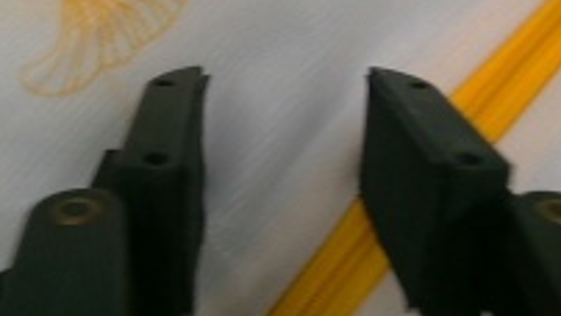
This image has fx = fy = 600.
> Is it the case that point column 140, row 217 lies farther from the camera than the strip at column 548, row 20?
No
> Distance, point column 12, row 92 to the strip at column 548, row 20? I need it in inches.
4.3
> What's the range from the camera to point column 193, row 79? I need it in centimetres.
9.6
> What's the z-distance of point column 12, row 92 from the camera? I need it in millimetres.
112
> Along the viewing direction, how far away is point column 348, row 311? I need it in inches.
4.1
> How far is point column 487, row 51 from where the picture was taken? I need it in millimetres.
123
